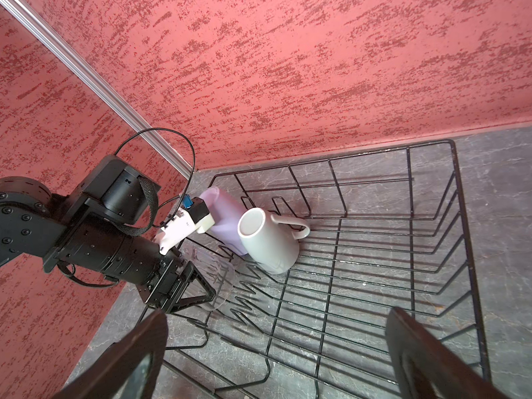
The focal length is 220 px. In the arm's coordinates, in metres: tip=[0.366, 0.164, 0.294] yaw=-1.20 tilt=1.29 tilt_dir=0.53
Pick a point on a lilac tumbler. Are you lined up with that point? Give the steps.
Lilac tumbler: pixel (227, 209)
Where the gripper would land, going straight down: (387, 395)
Error right in the image ≈ -0.175 m
Error up in the image ≈ 0.241 m
Image right, in the arm's axes = (cos(yaw), sin(yaw)) = (cos(-1.20), sin(-1.20)) = (0.362, -0.932)
Image up, in the arm's axes = (-sin(yaw), cos(yaw)) = (0.932, 0.362)
Move = error right × image right + error up × image up = -0.175 × (0.362, -0.932) + 0.241 × (0.932, 0.362) = (0.161, 0.250) m
New position = tip + move = (0.366, 0.164) + (0.161, 0.250) = (0.527, 0.414) m
Distance to move = √(0.161² + 0.250²) = 0.297 m
Lined up (within 0.02 m)? 0.297 ≥ 0.02, so no
